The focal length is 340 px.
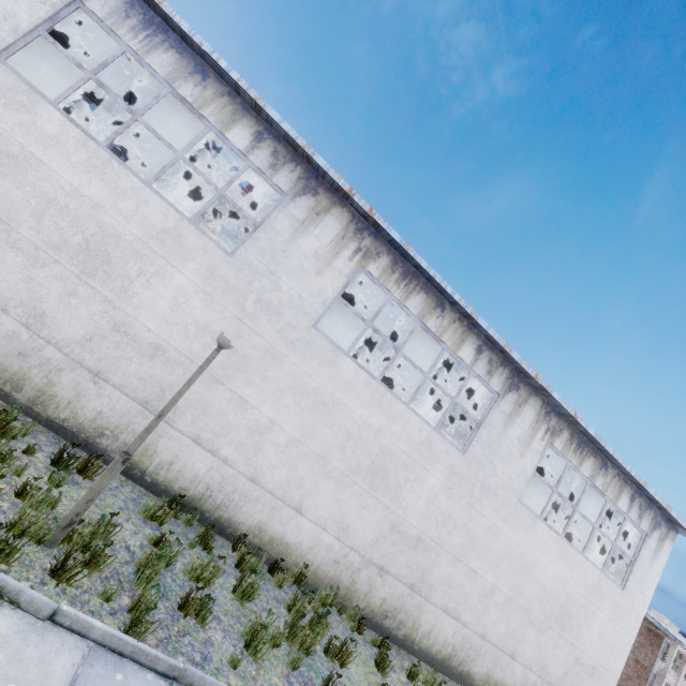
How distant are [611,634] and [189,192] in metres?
24.9

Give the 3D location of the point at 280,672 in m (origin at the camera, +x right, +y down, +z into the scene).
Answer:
(-0.92, 4.85, 5.04)

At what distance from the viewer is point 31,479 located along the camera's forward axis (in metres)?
4.62

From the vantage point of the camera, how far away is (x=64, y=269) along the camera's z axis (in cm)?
679

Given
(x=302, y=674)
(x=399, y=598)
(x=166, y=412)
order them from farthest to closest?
(x=399, y=598) > (x=302, y=674) > (x=166, y=412)

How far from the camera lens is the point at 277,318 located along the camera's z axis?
808cm

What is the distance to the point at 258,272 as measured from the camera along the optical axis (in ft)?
26.2

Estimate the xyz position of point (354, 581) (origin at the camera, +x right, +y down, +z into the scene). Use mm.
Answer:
(277, 5861, 8430)

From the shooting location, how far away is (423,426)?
9.22 meters

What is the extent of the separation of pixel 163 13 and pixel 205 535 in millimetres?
10796

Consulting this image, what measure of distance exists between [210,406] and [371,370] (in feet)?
52.8

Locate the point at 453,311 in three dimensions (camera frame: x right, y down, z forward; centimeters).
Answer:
(313, -89, 967)

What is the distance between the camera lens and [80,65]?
707 centimetres

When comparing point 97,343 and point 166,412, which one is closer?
point 166,412

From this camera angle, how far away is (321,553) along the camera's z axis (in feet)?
26.9

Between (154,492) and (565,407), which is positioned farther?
(565,407)

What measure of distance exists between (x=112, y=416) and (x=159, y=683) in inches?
188

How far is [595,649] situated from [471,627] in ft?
16.6

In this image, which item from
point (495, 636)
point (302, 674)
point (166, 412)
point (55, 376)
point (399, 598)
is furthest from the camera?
point (495, 636)

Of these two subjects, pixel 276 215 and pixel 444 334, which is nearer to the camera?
pixel 276 215

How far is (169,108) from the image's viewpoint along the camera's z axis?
11586mm

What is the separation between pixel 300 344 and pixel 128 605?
5372mm

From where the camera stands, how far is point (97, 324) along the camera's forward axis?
6926mm
